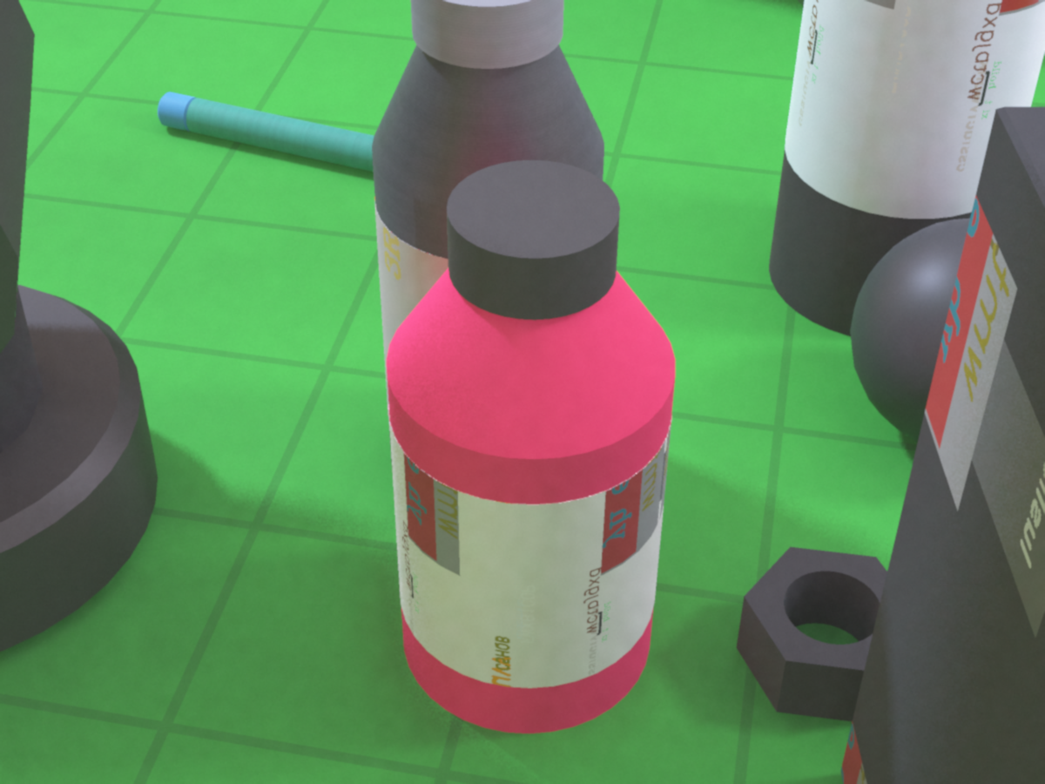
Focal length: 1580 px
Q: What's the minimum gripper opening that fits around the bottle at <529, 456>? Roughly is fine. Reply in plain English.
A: A gripper closing on the bottle at <529, 456> needs an opening of about 52 millimeters.
